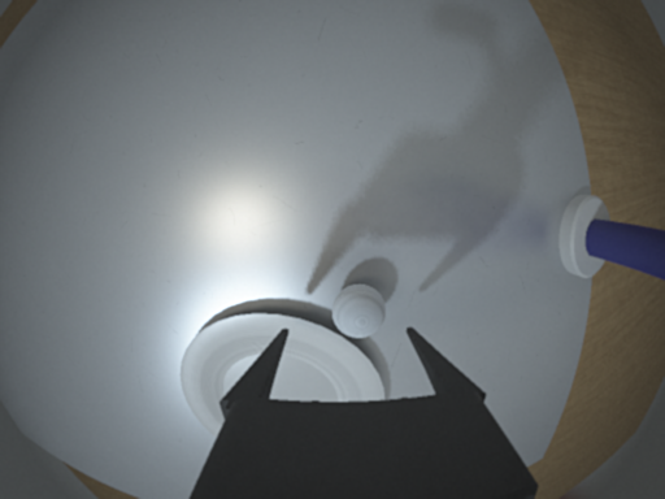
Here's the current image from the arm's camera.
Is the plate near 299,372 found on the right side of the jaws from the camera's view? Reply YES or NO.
NO.
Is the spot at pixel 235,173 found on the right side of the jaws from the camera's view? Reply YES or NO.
NO.
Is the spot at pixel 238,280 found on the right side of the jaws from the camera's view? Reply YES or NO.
NO.
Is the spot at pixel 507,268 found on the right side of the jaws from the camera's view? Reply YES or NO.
YES.
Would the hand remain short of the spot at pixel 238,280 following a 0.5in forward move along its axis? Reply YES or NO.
YES.
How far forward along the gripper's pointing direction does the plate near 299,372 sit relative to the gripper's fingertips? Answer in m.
0.027m along the approach axis.
